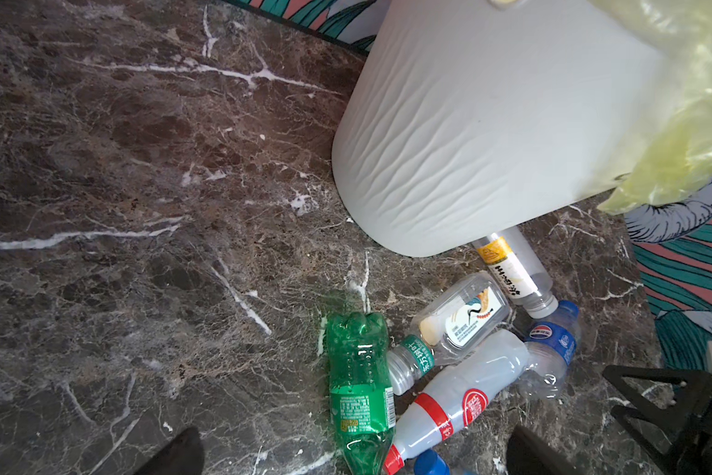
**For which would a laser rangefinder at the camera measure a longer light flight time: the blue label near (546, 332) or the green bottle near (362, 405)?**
The blue label.

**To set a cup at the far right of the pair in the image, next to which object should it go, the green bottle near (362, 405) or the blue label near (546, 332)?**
The blue label.

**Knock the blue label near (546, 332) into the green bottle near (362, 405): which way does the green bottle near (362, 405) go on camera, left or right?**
Left.

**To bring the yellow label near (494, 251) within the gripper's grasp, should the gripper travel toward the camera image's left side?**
No.

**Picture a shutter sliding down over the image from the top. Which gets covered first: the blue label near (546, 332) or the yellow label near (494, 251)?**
The yellow label.

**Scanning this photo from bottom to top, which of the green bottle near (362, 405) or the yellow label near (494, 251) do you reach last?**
The yellow label.

